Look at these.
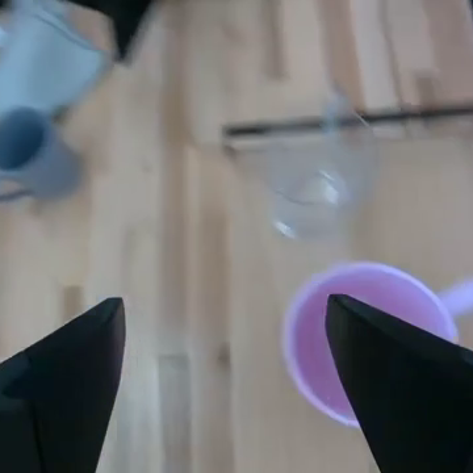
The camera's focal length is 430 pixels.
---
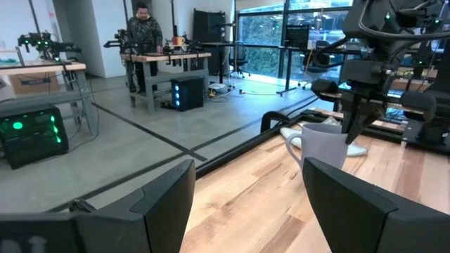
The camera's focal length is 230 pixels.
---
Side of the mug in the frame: right.
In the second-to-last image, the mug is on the left.
